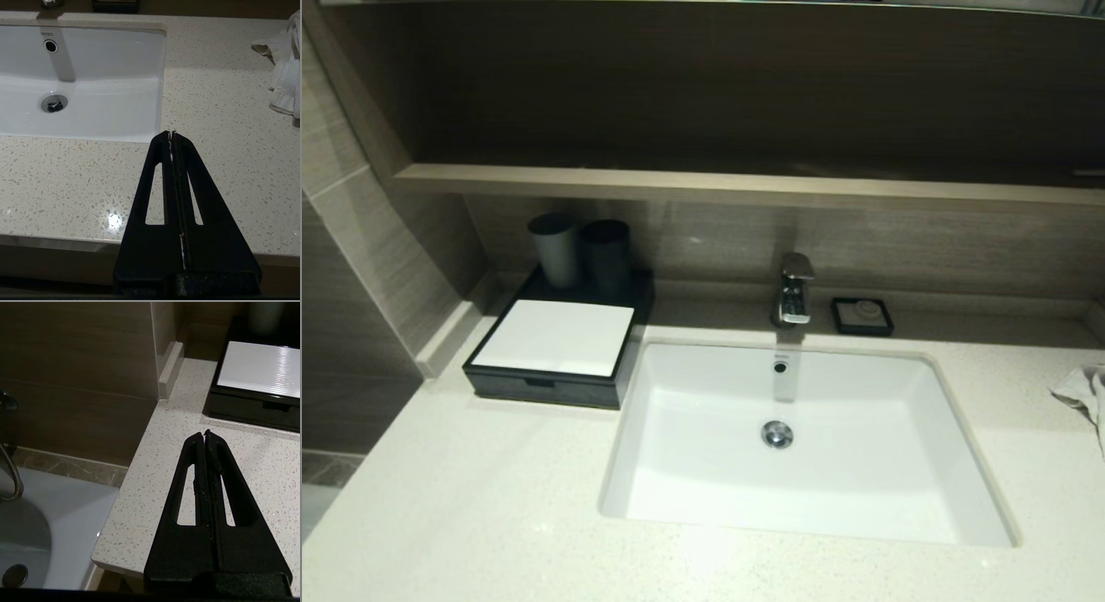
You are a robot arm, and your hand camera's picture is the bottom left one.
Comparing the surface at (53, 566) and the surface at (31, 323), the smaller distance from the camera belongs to the surface at (31, 323).
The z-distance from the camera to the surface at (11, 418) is 28.6 in.
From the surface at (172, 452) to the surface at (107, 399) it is 8.0 in.
